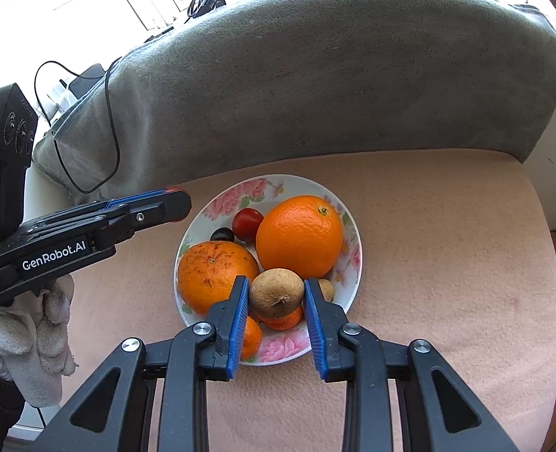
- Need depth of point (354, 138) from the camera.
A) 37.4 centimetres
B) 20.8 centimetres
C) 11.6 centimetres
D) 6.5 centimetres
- B
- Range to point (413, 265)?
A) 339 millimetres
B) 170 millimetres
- B
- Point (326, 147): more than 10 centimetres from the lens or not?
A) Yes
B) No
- A
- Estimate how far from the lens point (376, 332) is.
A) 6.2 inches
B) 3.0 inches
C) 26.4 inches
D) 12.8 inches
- A
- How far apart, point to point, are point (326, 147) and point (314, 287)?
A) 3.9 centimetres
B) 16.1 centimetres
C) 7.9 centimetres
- B
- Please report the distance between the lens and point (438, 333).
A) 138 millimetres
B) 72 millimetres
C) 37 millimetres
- A
